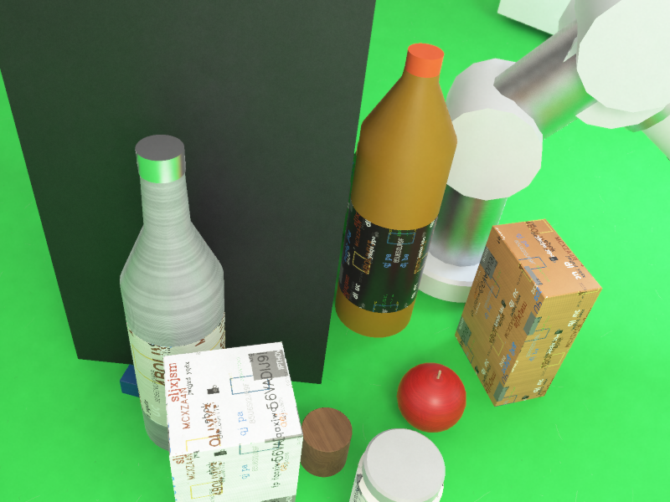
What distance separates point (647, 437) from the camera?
2.107ft

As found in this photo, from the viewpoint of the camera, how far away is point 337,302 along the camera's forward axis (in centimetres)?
71.6

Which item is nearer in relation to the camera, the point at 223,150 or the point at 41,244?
the point at 223,150

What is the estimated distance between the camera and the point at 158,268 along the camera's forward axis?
44.4 cm

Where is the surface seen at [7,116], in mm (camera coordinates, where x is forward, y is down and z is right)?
(948, -198, -483)

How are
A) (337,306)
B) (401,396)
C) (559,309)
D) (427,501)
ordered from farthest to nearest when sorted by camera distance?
(337,306) → (401,396) → (559,309) → (427,501)

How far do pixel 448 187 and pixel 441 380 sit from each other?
216 mm

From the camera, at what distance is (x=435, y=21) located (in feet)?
4.51

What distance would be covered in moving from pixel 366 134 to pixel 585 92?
20.5cm

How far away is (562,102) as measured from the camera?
595 millimetres

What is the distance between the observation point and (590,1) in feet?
1.84

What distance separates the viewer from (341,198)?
49.2 cm

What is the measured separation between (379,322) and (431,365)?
93 millimetres

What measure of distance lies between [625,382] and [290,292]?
0.39 meters

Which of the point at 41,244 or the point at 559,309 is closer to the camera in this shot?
the point at 559,309

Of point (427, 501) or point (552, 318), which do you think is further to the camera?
point (552, 318)

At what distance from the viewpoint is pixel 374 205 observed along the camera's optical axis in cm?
59.0

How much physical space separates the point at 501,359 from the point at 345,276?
6.97 inches

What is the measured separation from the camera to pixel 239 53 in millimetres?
417

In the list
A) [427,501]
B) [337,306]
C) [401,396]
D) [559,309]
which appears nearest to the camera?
[427,501]

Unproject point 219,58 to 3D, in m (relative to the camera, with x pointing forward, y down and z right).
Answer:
(0.421, -0.126, -0.075)

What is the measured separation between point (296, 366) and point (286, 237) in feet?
0.55

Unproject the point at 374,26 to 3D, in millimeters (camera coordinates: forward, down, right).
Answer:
(1325, -463, 82)
